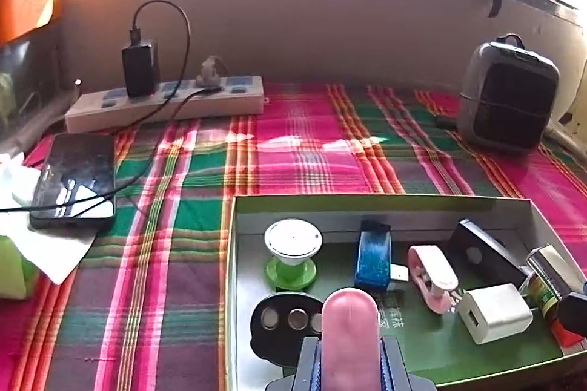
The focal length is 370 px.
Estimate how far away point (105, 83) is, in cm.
47.9
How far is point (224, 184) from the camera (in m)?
0.304
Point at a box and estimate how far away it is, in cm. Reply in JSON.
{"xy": [439, 349], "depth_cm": 21.9}
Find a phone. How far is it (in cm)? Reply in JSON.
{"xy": [76, 177], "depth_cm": 26.2}
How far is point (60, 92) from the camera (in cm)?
45.5
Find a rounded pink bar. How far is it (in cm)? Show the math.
Location: (352, 330)
Edges: (321, 365), (380, 364)
Span in pixels = √((380 − 321)² + (365 − 364)²) = 59 px
Actual span ≈ 1.7 cm
Distance from the camera = focal length × actual span / span in pixels = 370 × 1.7 / 59 = 10.7 cm
